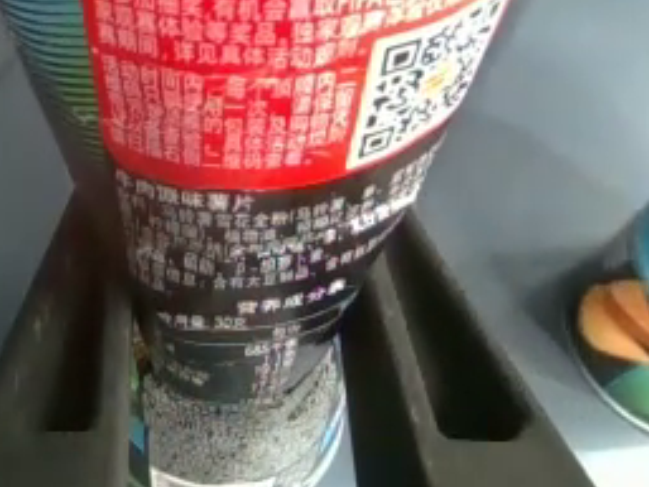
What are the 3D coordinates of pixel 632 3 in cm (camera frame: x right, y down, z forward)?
(12.8, -10.2, 38.0)

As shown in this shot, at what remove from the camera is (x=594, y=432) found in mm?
270

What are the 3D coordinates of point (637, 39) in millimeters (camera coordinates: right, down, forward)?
(126, -85, 369)

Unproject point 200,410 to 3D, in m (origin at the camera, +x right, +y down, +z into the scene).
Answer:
(-0.017, 0.022, 0.108)

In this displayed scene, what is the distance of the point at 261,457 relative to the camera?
12.2 centimetres

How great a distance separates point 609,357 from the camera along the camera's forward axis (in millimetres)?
263

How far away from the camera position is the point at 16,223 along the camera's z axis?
26.9cm

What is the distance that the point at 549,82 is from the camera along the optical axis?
1.139ft

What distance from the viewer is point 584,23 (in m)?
0.37

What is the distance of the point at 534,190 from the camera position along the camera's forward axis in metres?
0.32

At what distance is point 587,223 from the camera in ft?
1.03

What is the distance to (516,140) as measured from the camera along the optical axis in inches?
12.94
